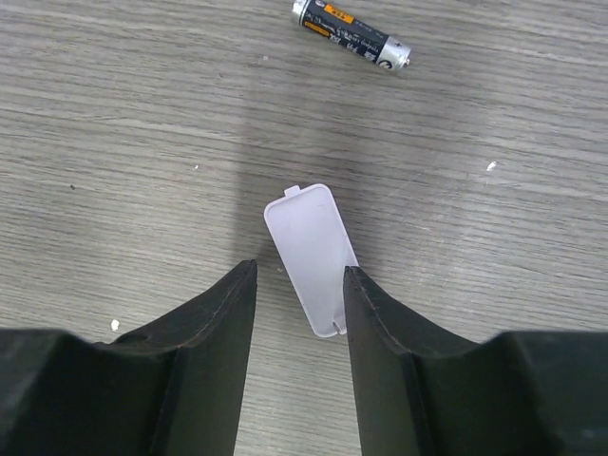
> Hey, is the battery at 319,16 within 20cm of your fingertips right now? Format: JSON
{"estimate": true}
